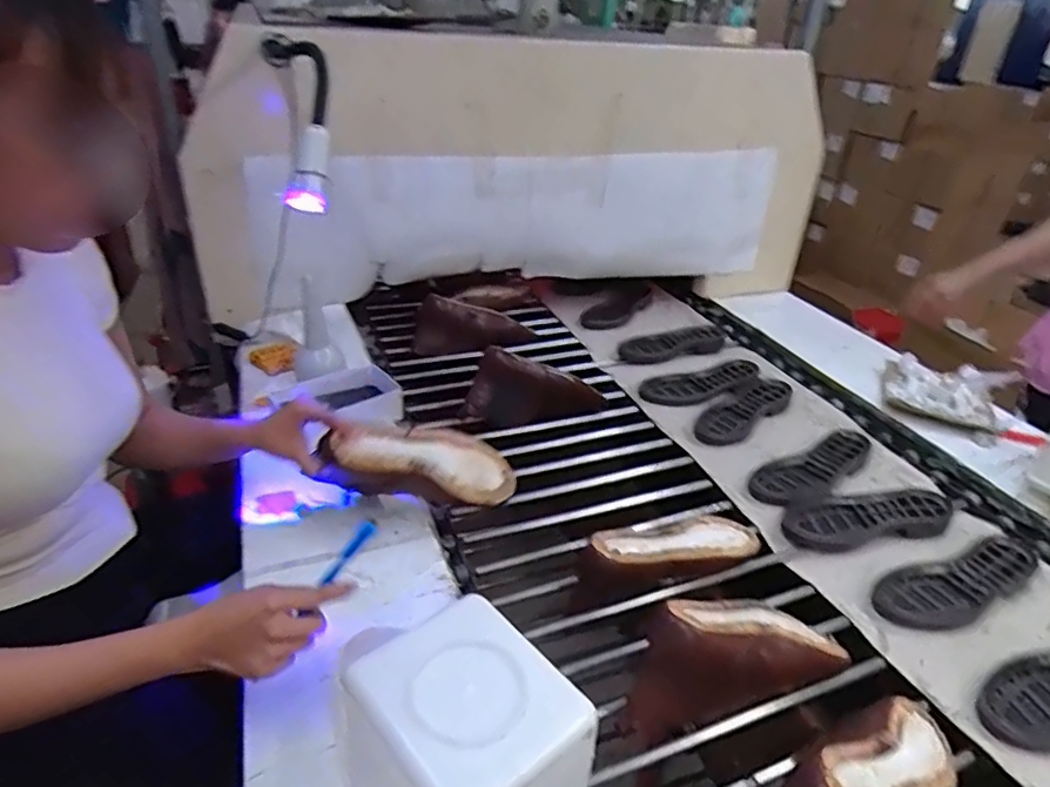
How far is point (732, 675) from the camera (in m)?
0.659
